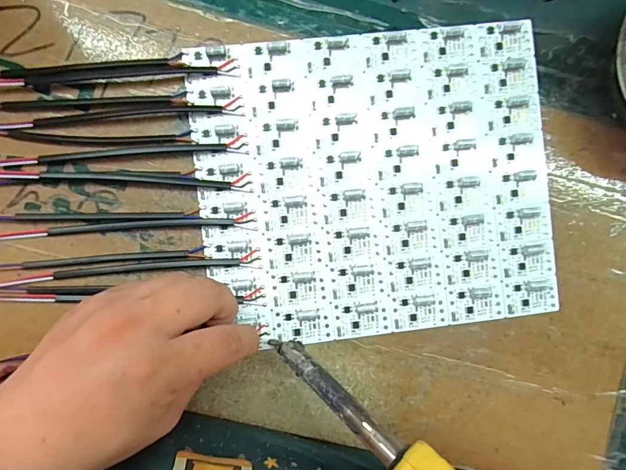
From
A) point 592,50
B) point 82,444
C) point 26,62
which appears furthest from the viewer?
point 592,50

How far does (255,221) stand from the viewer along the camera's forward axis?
0.255 metres

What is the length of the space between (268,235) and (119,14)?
0.174m

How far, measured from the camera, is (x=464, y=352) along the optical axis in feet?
0.871

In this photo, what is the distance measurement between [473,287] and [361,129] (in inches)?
5.28

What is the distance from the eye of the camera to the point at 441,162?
0.262 meters

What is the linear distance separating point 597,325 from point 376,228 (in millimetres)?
174

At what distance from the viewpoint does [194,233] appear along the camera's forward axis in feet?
0.830

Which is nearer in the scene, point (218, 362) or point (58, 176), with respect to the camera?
point (218, 362)

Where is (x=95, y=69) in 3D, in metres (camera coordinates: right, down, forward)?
(-0.142, -0.108, 0.247)

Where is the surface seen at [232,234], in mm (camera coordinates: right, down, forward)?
(-54, 0, 254)

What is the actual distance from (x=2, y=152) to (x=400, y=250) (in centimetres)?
26.7

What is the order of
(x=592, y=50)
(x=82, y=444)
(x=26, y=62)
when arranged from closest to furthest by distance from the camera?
(x=82, y=444) → (x=26, y=62) → (x=592, y=50)

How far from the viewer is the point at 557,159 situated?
0.878ft

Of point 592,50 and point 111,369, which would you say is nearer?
point 111,369

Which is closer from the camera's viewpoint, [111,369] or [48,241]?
[111,369]

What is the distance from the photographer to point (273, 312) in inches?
10.09

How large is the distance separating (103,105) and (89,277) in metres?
0.112

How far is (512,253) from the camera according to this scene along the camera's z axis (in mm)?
265

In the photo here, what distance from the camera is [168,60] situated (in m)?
0.251

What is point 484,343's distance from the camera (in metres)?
0.267

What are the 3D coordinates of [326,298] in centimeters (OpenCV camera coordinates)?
(0.9, 4.4, 25.9)

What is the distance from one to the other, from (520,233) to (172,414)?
0.813 feet
